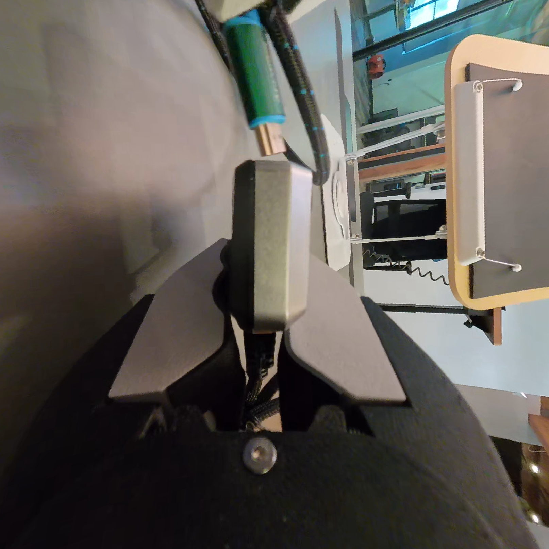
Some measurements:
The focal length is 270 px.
What's the camera's distance to point (162, 208)?
[A] 5in
[B] 2in
[C] 1in
A
How far is point (40, 235) from where the picture was taken?
[A] 2in
[B] 3in
[C] 1in
[D] 5in
B
Do you think point (397, 300) or point (210, 396) is closer to the camera?
[A] point (210, 396)
[B] point (397, 300)
A
Give me the direct distance from point (27, 105) to point (397, 329).
[A] 9in
[B] 5in
B
Estimate depth: point (27, 105).
[A] 3in
[B] 7in
A
From the camera's point of view, is point (37, 102) more than 2in away?
[A] No
[B] Yes
B
Please report the distance between the lens and point (397, 329).
[A] 3in
[B] 5in
A
how far apart point (210, 396) and point (40, 235)
[A] 3in
[B] 13in
[C] 6in
A
